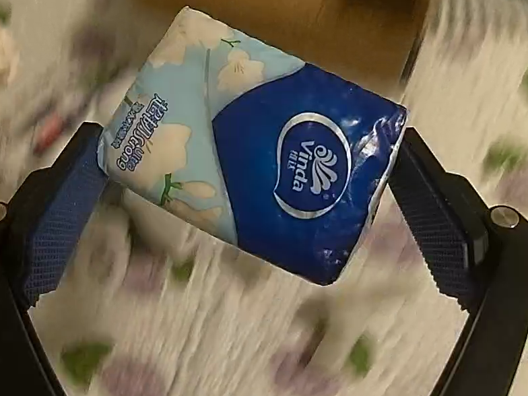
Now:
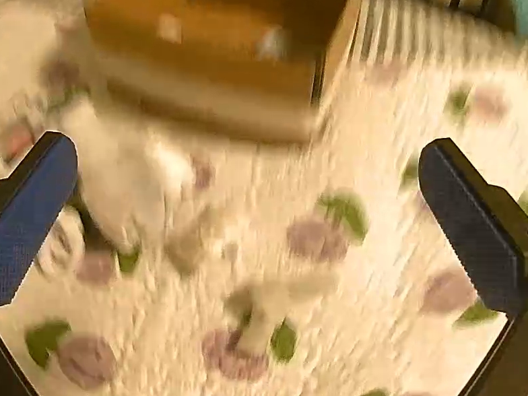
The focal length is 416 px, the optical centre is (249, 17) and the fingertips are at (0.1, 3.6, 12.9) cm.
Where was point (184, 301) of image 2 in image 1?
[247, 315]
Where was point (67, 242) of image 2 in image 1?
[109, 250]
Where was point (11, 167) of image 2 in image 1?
[47, 156]
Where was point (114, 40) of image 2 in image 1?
[157, 4]
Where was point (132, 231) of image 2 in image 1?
[186, 234]
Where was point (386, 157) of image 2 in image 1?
[466, 143]
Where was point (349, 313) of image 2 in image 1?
[430, 322]
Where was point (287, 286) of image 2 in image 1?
[364, 295]
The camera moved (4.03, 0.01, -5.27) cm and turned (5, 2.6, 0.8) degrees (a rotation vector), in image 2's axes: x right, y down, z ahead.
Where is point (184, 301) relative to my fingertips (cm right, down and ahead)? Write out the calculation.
Same point in image 1: (247, 315)
Lens distortion: large, but it mostly cancels out here
Without the rotation = (247, 315) rotated by (-5, -2.6, -0.8) degrees = (232, 374)
Disparity in y = 374 - 301 = 73 px
Pixels from centre = 374 - 17 = 357 px
Depth = (focal length * move down - pixels from centre * move ahead) / disparity = (416 * 0.01 - 357 * (-5.27)) / 73 = (4.16 - (-1881.39)) / 73 = 1885.55 / 73 = 25.8 cm
Right of the camera ~ -5.0 cm
Down from the camera ~ 21.5 cm
From the fingertips = (right, down, depth) - fingertips = (-5.0, 21.5, 25.8) - (0.1, 3.6, 12.9) = (-5.1, 17.9, 12.9) cm
Between the fingers? no
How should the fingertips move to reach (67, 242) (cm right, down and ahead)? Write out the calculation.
Same point in image 1: (109, 250)
Lens distortion: too large to triangulate
Depth by eye ~ 25.4 cm
Right of the camera ~ -13.5 cm
Down from the camera ~ 16.7 cm
From the fingertips = (right, down, depth) - fingertips = (-13.5, 16.7, 25.4) - (0.1, 3.6, 12.9) = (-13.6, 13.1, 12.5) cm
Between the fingers? no
